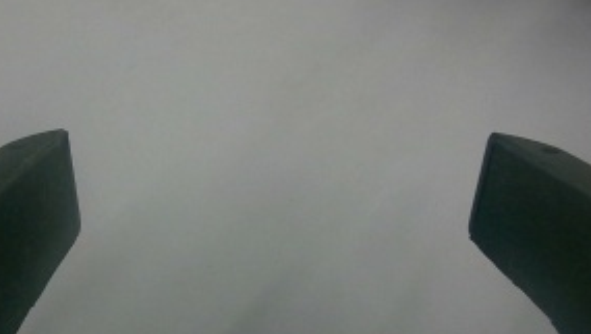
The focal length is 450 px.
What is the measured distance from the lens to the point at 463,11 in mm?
233

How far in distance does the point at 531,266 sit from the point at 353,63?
0.140 m

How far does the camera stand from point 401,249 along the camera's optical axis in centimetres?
14.9

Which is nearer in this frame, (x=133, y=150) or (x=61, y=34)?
(x=133, y=150)

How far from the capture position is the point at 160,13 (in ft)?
0.761

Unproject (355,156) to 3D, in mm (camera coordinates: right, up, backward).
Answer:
(22, 4, -173)

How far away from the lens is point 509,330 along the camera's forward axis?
0.134 m

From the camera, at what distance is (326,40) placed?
0.217 metres

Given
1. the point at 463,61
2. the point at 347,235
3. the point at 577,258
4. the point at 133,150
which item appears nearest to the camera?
the point at 577,258

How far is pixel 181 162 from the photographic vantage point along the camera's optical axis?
0.557 ft

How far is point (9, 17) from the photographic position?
22.9cm

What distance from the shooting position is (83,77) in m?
0.200

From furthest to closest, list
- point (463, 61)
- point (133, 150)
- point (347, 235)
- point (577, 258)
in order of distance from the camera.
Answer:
point (463, 61) → point (133, 150) → point (347, 235) → point (577, 258)

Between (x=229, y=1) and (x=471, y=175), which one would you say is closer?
(x=471, y=175)

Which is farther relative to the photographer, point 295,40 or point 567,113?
point 295,40

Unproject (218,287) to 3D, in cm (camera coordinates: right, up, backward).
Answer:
(-2.4, -3.8, -13.9)

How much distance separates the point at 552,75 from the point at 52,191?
201 millimetres

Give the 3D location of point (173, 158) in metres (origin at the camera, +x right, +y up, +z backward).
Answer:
(-0.048, 0.003, -0.171)

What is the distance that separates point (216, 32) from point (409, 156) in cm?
11.4

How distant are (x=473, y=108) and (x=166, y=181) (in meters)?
0.125

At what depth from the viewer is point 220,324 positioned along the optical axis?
0.132 metres

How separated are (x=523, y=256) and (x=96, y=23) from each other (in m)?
0.222

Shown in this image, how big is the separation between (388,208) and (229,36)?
118mm
